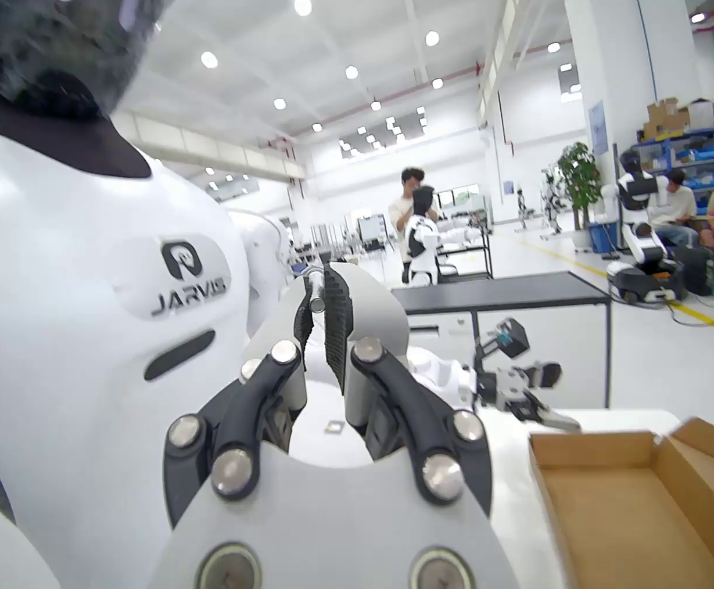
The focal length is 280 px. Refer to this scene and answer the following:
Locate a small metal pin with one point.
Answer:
(315, 290)

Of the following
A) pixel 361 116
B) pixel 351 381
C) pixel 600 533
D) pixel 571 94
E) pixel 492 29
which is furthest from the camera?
pixel 361 116

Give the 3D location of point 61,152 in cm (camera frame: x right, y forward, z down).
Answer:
(-21.7, 17.9, -10.4)

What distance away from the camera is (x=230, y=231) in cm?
28.7

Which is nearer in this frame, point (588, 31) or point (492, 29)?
point (588, 31)

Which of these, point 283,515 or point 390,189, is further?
point 390,189

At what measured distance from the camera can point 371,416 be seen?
0.089 metres

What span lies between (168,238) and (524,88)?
21.272 feet

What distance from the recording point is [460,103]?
5.391 metres

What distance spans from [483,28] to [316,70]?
106.22 inches

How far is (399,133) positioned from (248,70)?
3.220 metres

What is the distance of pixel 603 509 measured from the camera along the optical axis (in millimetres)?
432

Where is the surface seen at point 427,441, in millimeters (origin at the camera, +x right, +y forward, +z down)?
(16, 65, 34)

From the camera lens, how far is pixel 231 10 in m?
2.907

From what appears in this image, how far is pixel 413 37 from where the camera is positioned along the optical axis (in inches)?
157.72

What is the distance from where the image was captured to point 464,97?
5.346 meters

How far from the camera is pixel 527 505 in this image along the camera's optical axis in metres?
0.474

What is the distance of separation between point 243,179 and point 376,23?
3.942 metres
